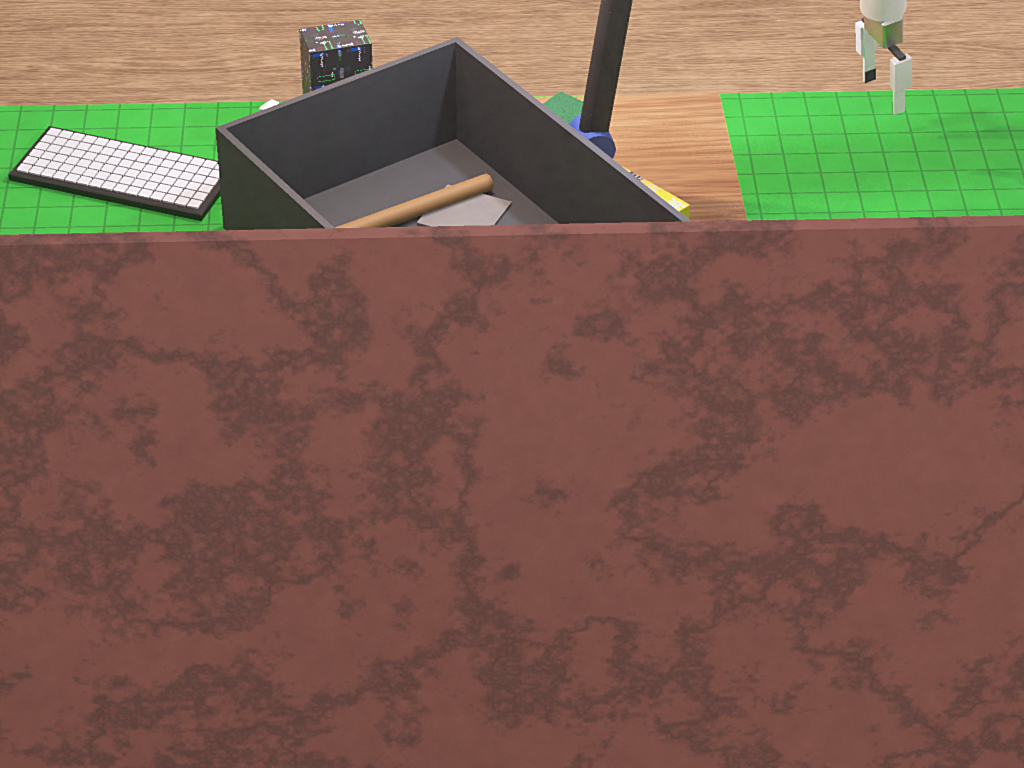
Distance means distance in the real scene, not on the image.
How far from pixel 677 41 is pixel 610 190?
1.699m

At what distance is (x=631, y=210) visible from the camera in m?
3.652

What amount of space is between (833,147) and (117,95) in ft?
5.601

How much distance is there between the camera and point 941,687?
3.598 m

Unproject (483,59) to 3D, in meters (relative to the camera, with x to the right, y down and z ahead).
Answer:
(-0.040, -0.458, 3.849)

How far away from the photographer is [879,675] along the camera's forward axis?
3.579m

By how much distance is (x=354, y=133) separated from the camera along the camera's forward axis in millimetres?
3863

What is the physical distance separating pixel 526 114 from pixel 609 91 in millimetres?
122

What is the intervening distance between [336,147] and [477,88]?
0.218 metres

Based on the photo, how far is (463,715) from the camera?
3597 millimetres

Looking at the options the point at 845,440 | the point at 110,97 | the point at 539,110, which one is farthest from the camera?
the point at 110,97

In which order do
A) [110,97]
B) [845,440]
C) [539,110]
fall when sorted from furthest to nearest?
[110,97], [539,110], [845,440]

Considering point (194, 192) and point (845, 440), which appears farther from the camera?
point (194, 192)

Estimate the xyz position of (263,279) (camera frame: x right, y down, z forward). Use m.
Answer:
(-0.285, -0.120, 3.123)

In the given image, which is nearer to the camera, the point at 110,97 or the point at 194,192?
the point at 194,192

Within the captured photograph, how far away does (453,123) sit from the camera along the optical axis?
3969 mm

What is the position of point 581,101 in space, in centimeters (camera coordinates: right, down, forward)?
(10.3, -41.7, 401.8)

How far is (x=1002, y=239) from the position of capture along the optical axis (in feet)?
10.258

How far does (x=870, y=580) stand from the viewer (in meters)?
3.467

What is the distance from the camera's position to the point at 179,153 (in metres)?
3.940

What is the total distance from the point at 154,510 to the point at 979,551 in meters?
1.036

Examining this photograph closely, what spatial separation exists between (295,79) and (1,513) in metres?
2.023
